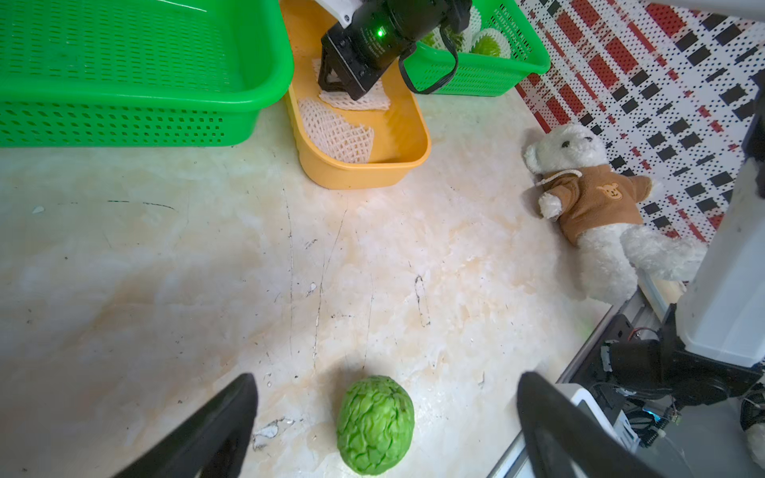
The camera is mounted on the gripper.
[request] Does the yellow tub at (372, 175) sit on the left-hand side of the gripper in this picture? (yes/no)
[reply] yes
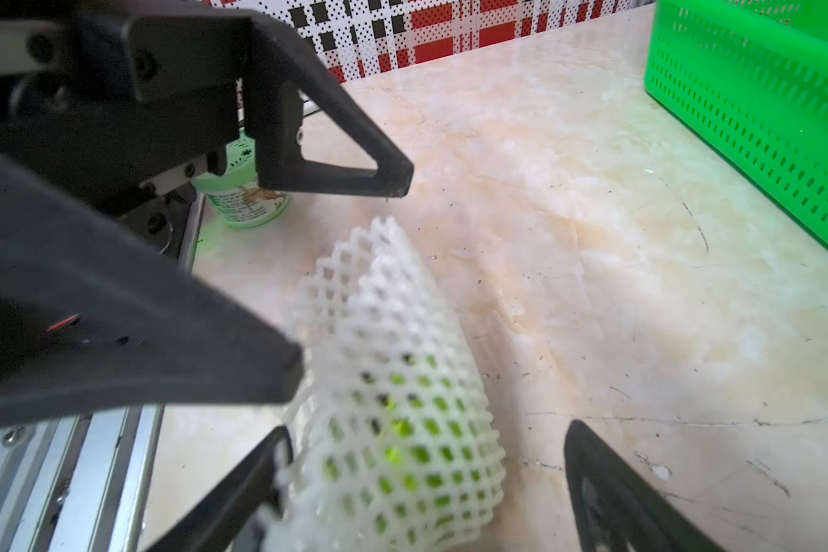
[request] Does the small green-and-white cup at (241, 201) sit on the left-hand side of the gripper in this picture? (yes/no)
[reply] yes
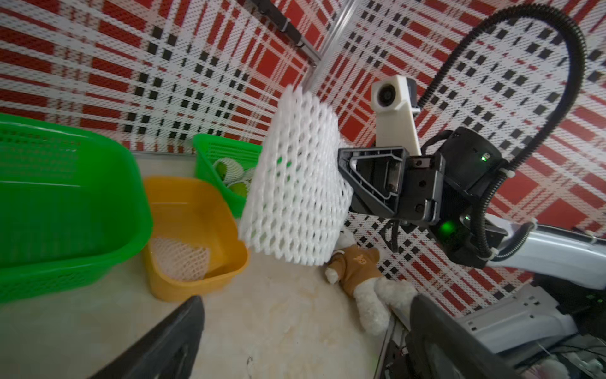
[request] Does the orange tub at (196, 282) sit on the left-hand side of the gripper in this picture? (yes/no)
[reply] yes
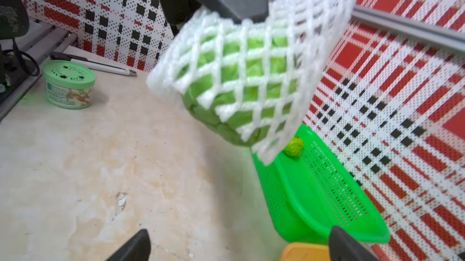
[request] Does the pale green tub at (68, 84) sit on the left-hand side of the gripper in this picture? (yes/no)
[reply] yes
